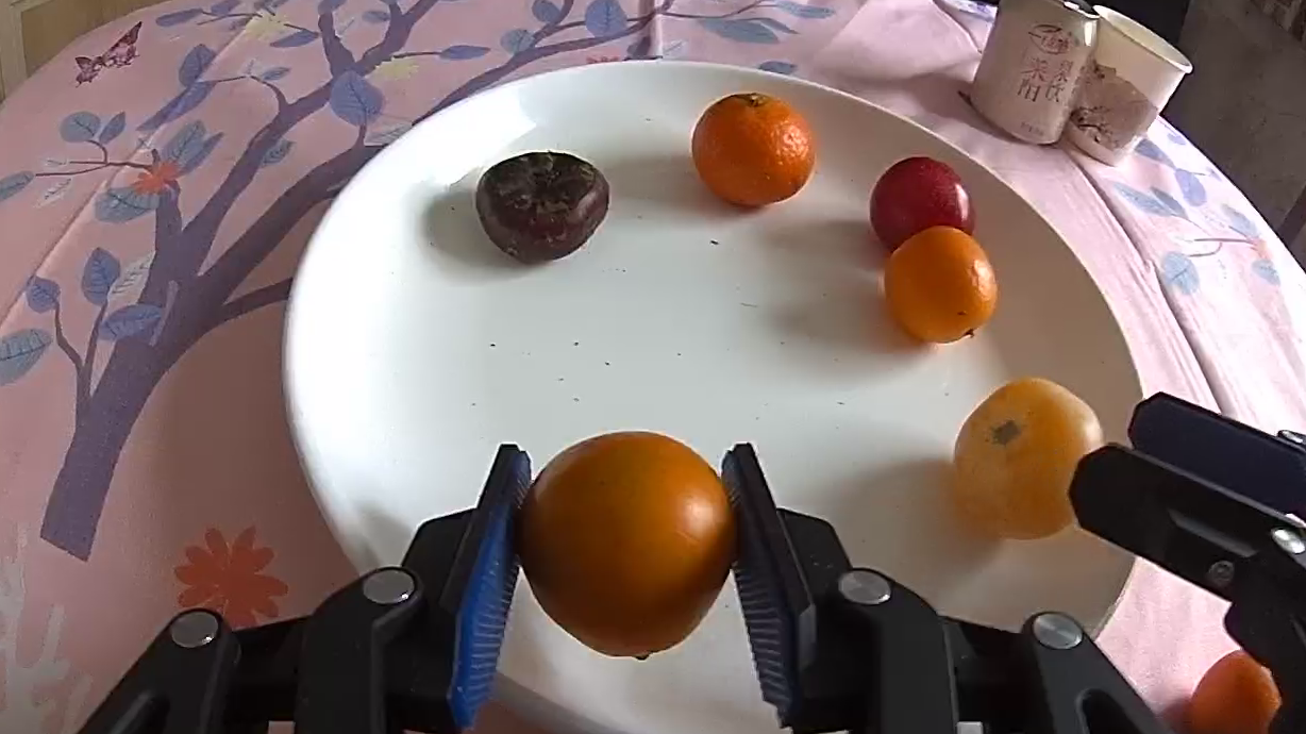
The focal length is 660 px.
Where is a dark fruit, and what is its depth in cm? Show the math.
Position in the image: (542, 205)
Endpoints: (483, 228), (606, 180)
Apparent span = sqrt((606 - 483)^2 + (228 - 180)^2) = 132 px
Real span ≈ 4.2 cm
Distance from the camera = focal length * real span / apparent span = 660 * 4.2 / 132 = 21.0 cm
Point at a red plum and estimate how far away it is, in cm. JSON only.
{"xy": [922, 202], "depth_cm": 20.5}
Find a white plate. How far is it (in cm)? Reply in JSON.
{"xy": [686, 349], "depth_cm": 19.2}
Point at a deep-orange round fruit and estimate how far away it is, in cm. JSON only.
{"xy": [628, 540], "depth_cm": 9.2}
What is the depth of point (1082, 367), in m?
0.176
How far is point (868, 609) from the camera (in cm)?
7.1
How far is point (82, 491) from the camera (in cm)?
13.8
